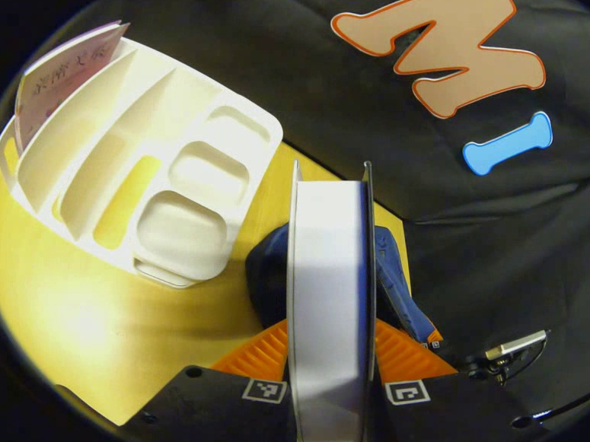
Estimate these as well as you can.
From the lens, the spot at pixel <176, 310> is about 11.7 inches away.
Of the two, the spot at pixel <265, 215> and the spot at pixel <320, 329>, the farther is the spot at pixel <265, 215>.
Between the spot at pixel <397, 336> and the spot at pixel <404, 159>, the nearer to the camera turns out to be the spot at pixel <397, 336>.
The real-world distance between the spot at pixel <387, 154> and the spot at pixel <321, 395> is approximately 21.1 inches.
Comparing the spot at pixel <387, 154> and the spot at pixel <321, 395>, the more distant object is the spot at pixel <387, 154>.
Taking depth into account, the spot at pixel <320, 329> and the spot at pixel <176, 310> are 11.3 inches apart.
